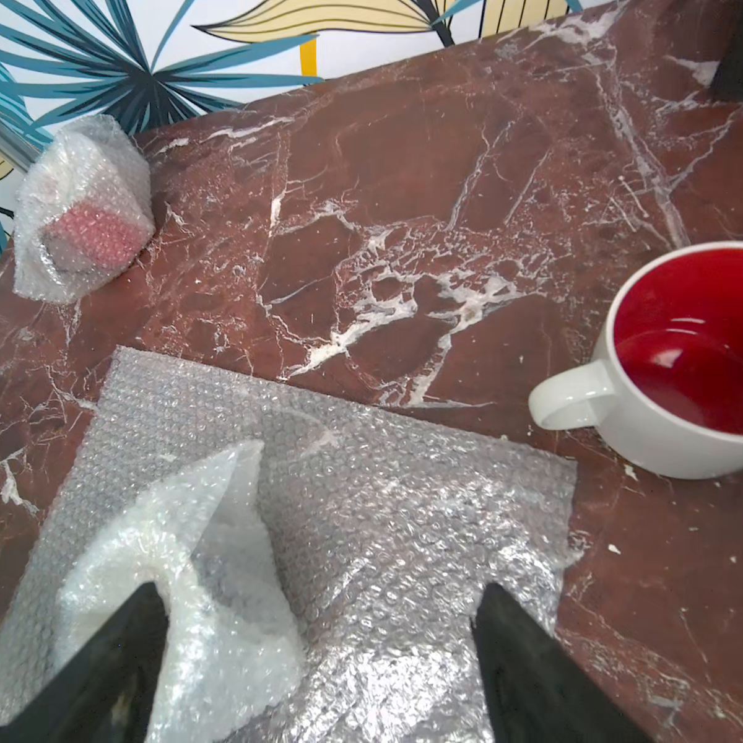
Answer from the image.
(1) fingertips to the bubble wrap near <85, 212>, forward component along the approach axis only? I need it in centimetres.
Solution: 36.3
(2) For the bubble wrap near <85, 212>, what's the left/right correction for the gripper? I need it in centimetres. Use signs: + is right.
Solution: -22.9
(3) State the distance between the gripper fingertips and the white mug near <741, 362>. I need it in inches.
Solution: 10.5
